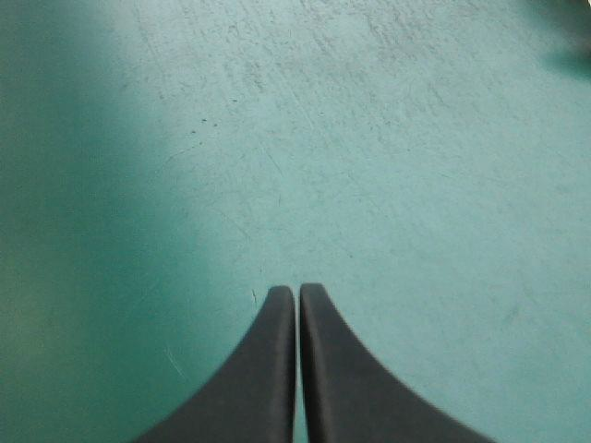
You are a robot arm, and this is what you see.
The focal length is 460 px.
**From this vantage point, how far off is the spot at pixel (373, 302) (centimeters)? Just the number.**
26.2

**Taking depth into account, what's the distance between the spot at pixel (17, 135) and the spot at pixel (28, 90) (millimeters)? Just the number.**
49

